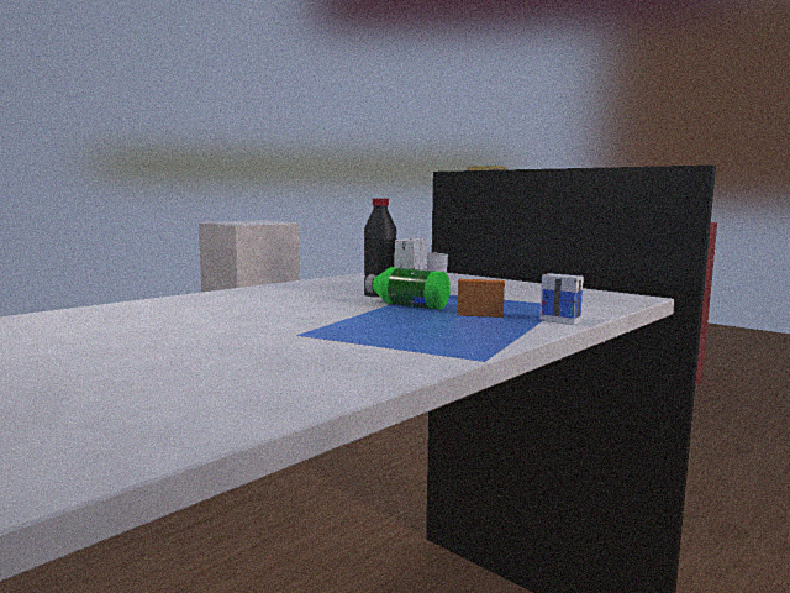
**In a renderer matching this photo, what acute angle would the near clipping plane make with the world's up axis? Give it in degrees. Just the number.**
9

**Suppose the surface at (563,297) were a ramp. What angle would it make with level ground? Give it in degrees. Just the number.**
90

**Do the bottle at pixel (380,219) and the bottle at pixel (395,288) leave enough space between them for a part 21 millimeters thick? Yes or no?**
Yes.

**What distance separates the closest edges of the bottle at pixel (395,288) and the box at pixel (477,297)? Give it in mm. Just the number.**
36

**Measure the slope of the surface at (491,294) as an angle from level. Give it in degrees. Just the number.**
90

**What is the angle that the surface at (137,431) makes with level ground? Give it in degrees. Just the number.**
0

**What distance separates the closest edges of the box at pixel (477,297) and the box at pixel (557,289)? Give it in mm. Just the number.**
55

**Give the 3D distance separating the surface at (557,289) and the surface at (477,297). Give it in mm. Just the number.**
120

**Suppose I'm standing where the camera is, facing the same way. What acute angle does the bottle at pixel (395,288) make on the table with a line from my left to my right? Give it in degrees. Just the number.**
32

